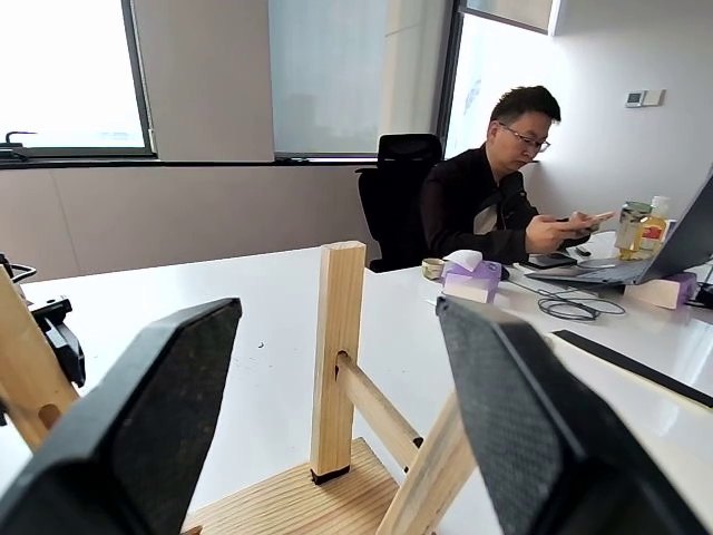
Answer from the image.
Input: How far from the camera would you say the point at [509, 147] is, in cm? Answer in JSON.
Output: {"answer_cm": 102.1}
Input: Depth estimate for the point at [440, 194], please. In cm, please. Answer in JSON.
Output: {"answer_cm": 107.5}
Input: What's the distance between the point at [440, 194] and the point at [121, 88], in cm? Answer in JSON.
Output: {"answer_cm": 123.2}
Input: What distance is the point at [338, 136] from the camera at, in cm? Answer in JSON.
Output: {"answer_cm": 172.7}
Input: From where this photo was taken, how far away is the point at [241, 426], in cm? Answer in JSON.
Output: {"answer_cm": 39.1}
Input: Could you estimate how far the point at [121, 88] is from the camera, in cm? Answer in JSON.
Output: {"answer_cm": 125.6}
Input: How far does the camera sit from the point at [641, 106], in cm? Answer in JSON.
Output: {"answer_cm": 173.2}
